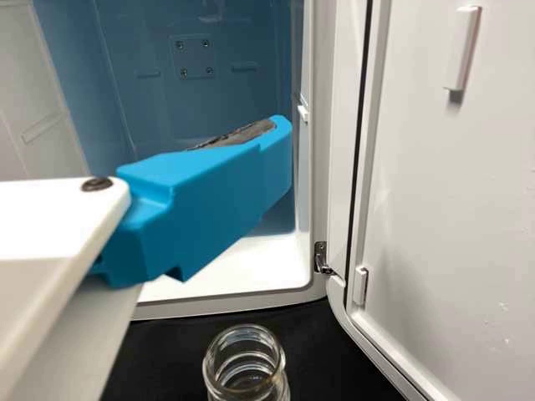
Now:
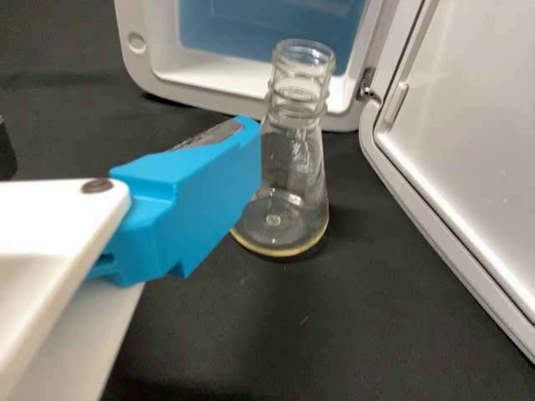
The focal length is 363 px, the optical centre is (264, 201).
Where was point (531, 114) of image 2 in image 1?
[526, 336]
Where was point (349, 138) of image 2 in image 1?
[321, 309]
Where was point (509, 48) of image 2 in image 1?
[469, 256]
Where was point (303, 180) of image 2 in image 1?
out of view
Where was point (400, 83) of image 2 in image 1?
[358, 268]
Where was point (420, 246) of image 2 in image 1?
out of view
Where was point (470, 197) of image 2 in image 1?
out of view
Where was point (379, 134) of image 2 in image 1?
[353, 315]
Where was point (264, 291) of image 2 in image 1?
out of view
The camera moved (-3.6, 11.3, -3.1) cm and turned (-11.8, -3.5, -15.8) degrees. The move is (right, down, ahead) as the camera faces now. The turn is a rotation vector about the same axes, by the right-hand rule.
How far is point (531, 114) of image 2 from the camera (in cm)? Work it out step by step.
In image 1: (526, 336)
Lens distortion: small
Without the rotation = (526, 336) rotated by (11.8, 3.5, 15.8) degrees = (504, 326)
Shift in y = 326 - 114 = 212 px
Pixels from centre = 326 - 201 = 125 px
Depth = (focal length * move down - pixels from centre * move ahead) / shift = (363 * 11.3 - 125 * (-3.1)) / 212 = (4101.9 - (-387.5)) / 212 = 4489.4 / 212 = 21.2 cm
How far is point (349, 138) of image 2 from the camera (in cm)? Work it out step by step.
In image 1: (321, 309)
Lens distortion: small
Without the rotation = (321, 309) rotated by (11.8, 3.5, 15.8) degrees = (320, 247)
Shift in y = 247 - 138 = 109 px
Pixels from centre = 247 - 201 = 46 px
Depth = (focal length * move down - pixels from centre * move ahead) / shift = (363 * 11.3 - 46 * (-3.1)) / 109 = (4101.9 - (-142.6)) / 109 = 4244.5 / 109 = 38.9 cm
